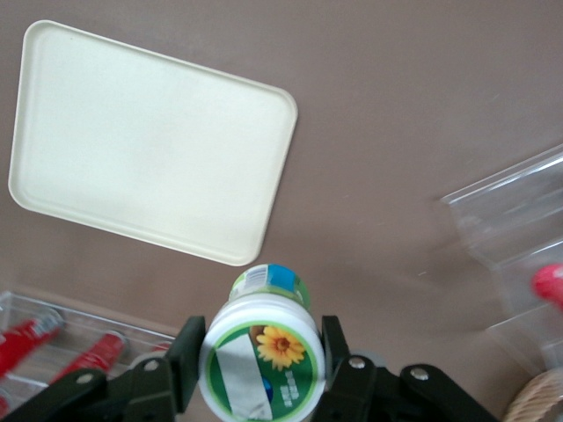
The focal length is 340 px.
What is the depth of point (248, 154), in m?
0.493
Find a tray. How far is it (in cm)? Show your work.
Pixel: (150, 141)
Edges: (16, 109), (278, 183)
Span in pixels = sqrt((278 - 16)^2 + (183 - 109)^2) = 272 px
True span ≈ 38.7 cm
Distance = focal length * true span / span in pixels = 340 * 38.7 / 272 = 48.4 cm
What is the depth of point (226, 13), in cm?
45.4
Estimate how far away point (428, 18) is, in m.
0.454
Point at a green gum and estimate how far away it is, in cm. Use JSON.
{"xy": [260, 355], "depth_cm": 13.8}
